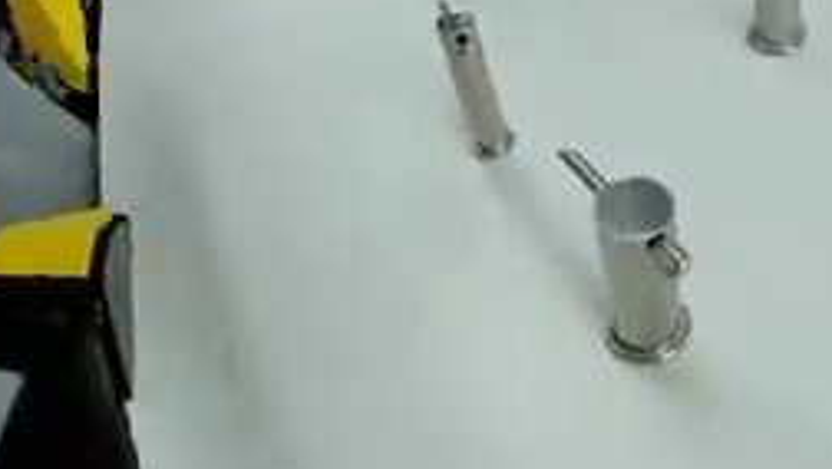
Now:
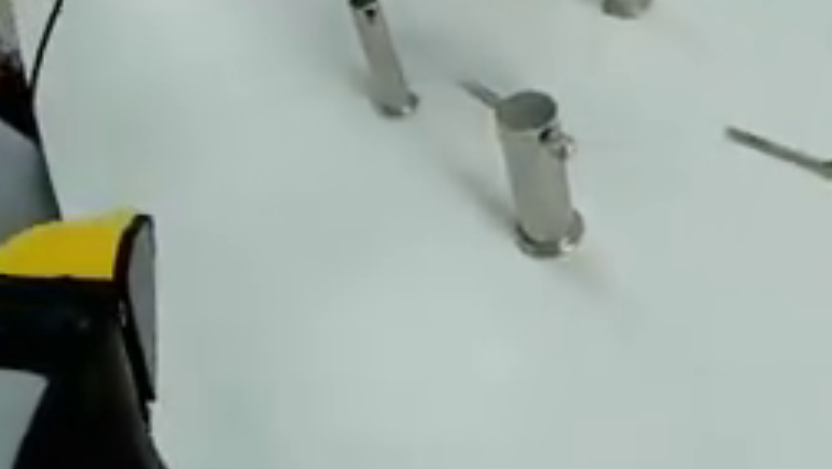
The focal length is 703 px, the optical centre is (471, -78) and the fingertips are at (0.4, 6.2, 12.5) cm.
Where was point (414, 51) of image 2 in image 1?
[518, 80]
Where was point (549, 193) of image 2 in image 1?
[652, 299]
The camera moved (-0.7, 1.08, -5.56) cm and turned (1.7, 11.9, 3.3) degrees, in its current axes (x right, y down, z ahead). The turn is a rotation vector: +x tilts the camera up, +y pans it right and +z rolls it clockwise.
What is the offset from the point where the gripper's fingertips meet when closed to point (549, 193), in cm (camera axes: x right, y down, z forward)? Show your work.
In image 1: (652, 299)
Lens distortion: too large to triangulate
Estimated depth ≈ 21.9 cm
Right of the camera ≈ 2.6 cm
Down from the camera ≈ 9.0 cm
From the fingertips = (right, down, depth) - fingertips = (2.6, 9.0, 21.9) - (0.4, 6.2, 12.5) = (2.2, 2.8, 9.4) cm
Between the fingers? no
